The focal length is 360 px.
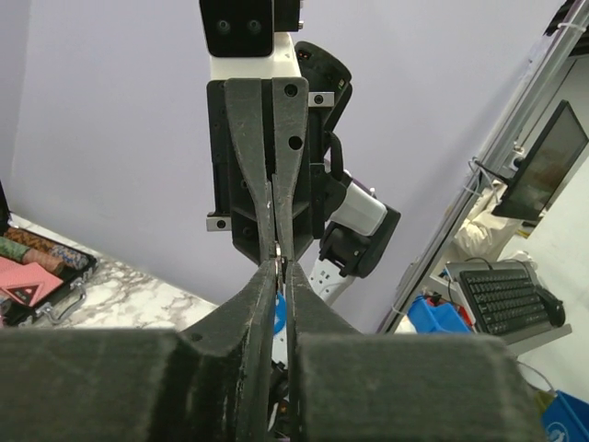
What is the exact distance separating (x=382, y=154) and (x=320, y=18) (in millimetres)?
304

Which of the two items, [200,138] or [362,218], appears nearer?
[362,218]

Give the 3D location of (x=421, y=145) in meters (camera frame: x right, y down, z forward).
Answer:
(0.271, -0.172, 0.779)

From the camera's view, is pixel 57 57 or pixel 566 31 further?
pixel 57 57

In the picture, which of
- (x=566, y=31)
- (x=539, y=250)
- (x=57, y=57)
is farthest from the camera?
(x=539, y=250)

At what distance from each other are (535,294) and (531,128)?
0.38 metres

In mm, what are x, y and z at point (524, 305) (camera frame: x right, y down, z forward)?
(491, 172, 771)

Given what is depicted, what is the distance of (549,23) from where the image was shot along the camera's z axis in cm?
67.9

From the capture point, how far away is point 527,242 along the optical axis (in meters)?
3.25

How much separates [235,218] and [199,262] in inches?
29.82

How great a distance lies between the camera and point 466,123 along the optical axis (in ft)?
2.48

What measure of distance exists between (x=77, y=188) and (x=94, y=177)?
6.1cm

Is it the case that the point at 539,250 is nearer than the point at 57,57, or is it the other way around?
the point at 57,57

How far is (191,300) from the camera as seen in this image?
0.89 meters

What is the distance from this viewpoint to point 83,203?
92.7cm

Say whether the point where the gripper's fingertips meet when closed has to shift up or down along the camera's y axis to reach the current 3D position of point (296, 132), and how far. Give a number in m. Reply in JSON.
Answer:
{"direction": "up", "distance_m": 0.071}

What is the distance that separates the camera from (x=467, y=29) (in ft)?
2.28

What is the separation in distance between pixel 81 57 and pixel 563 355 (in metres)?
3.22

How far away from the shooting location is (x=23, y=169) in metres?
0.92

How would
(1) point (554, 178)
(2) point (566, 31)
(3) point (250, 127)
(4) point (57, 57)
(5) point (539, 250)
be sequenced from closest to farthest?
(3) point (250, 127) < (2) point (566, 31) < (1) point (554, 178) < (4) point (57, 57) < (5) point (539, 250)

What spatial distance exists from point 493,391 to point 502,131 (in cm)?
83.4

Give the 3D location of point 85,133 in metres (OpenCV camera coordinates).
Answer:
(-0.513, -0.224, 0.865)

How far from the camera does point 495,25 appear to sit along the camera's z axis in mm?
689

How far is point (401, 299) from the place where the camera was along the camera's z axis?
87.1cm

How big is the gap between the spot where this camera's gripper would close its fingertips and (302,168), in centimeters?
9.0

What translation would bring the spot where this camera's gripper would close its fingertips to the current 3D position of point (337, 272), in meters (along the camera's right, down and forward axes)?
(0.071, 0.056, 0.433)

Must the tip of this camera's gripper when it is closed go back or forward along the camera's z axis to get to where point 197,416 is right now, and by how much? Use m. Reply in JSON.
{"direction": "back", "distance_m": 0.101}
